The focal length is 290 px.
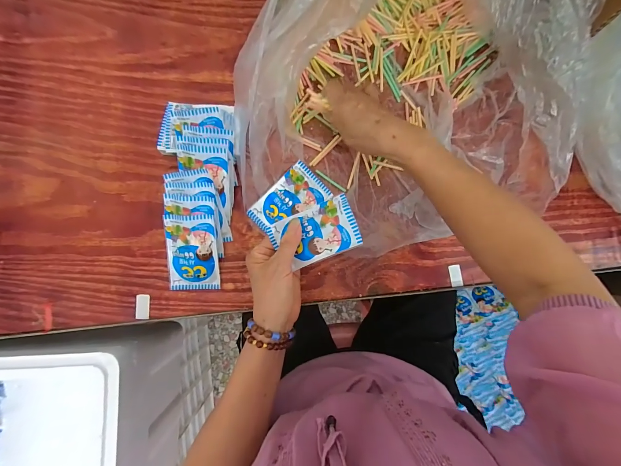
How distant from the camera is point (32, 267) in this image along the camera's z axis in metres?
0.388

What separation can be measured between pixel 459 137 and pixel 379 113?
6.37 inches

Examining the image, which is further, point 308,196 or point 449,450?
point 308,196

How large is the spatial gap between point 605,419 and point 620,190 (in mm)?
346

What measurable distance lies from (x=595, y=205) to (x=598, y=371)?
359 mm

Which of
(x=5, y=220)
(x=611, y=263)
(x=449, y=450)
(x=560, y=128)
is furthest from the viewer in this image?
(x=611, y=263)

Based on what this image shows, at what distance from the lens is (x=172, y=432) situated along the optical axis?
0.507 meters

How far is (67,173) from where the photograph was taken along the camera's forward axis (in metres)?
0.406

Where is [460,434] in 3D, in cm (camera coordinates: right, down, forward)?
(11.6, 15.5, 22.4)

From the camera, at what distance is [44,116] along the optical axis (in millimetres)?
408

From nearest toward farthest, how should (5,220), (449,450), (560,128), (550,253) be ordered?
(449,450) < (550,253) < (560,128) < (5,220)

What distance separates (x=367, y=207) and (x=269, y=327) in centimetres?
21.0

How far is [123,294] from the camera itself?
396 mm

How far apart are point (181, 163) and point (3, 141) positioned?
265mm

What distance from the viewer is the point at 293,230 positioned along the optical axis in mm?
337

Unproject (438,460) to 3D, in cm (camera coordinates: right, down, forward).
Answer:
(8.8, 15.6, 19.9)

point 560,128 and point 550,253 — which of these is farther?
point 560,128

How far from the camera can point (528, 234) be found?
10.69 inches

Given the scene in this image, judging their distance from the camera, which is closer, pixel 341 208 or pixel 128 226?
pixel 341 208

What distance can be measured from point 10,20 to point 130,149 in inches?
10.03

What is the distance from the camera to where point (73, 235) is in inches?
15.56

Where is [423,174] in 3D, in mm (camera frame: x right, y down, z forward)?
(125, -65, 324)

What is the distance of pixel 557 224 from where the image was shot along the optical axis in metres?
0.441
